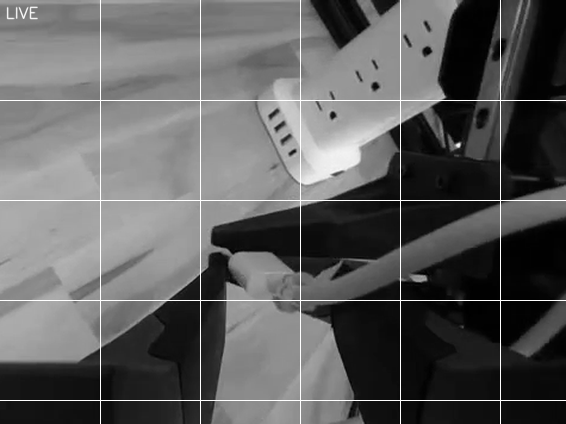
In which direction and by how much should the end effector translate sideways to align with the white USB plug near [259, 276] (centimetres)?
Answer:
Looks like 0.7 centimetres to the left.
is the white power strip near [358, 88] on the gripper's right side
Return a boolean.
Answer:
true
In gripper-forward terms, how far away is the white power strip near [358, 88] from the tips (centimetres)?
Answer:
17.9 centimetres in the pointing direction.
